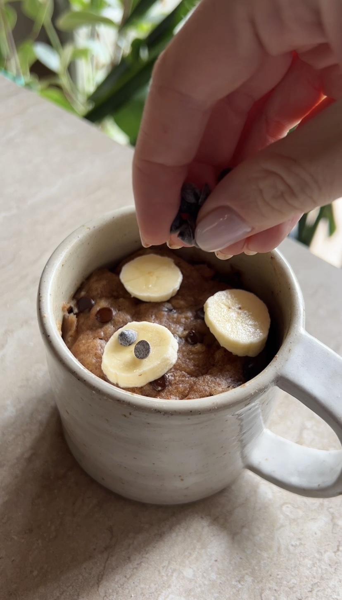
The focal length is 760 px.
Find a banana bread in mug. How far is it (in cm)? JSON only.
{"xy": [162, 327], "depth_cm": 28.7}
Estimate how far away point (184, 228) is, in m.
0.283
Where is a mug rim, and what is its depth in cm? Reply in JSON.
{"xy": [134, 398], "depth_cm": 24.0}
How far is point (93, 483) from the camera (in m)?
0.300
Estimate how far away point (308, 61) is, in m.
0.285
